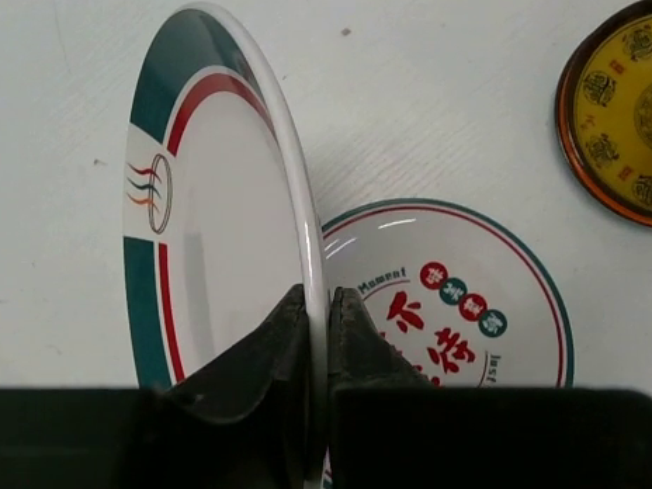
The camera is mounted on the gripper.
Query: how far away is the point at (104, 33) from the camera in this shot
Round it.
Result: ~42 cm
Query: how far away is the point at (337, 249) from the camera in this shot
Round it.
Result: ~37 cm
Query: how far away is the point at (186, 308) from the camera in this shot
Round it.
Result: ~24 cm
Query: how far away is the point at (27, 290) from the camera in this shot
Round it.
Result: ~41 cm
Query: how far away is the point at (28, 219) from the camera in this shot
Round it.
Result: ~41 cm
Query: how far away is the point at (374, 151) from the camera in this shot
Round it.
Result: ~39 cm
Query: Measure how far the point at (104, 33) and the point at (28, 219) are from each other. Round it.
Result: ~15 cm
